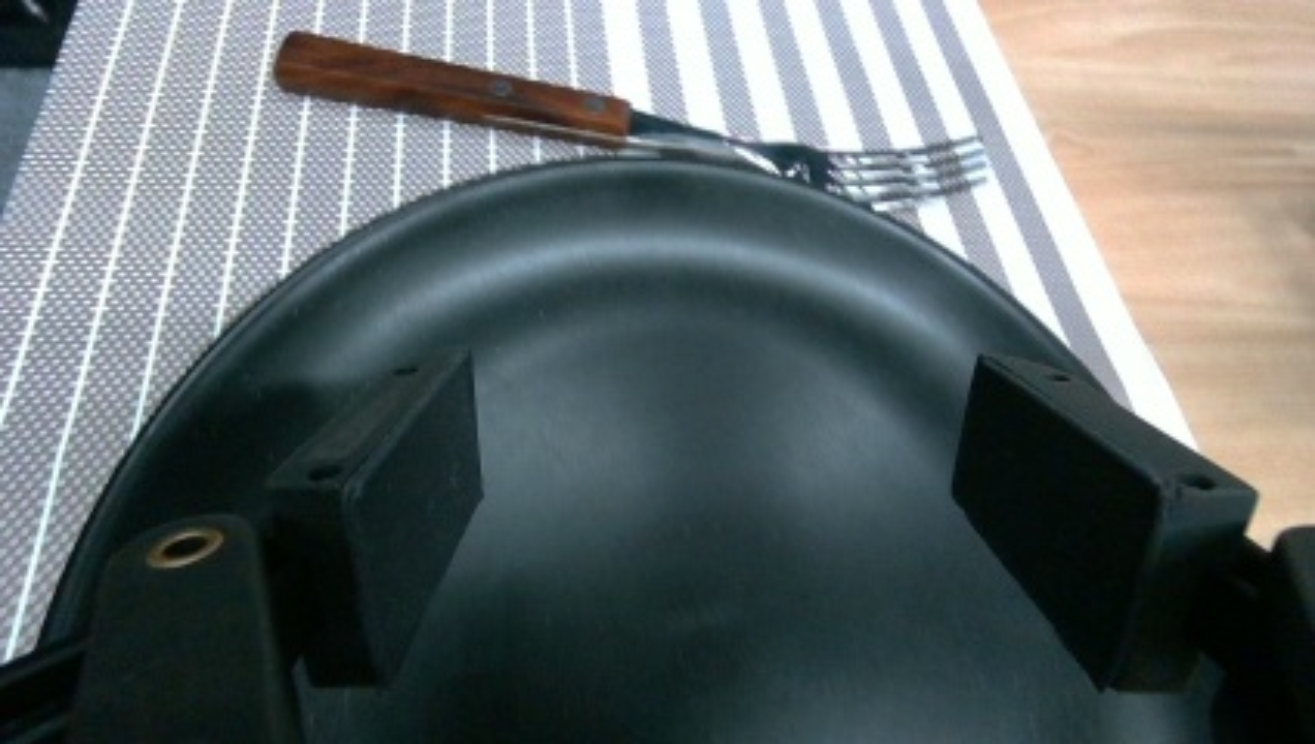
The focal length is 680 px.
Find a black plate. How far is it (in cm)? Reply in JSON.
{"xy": [727, 581], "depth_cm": 14.6}
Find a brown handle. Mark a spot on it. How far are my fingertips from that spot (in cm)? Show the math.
Where the fingertips would meet: at (715, 417), depth: about 11.4 cm
Brown handle: at (330, 69), depth: about 18.4 cm
Forward = object depth - fingertip depth = 18.4 - 11.4 = 7.0 cm
Right of the fingertips: about -10.0 cm
Down from the fingertips: about -9.1 cm
Straight-line distance = sqrt(forward^2 + right^2 + down^2) = sqrt(7.0^2 + (-10.0)^2 + (-9.1)^2) = 15.2 cm
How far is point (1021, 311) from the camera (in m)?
0.168
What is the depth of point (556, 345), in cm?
15.9
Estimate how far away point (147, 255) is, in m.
0.162
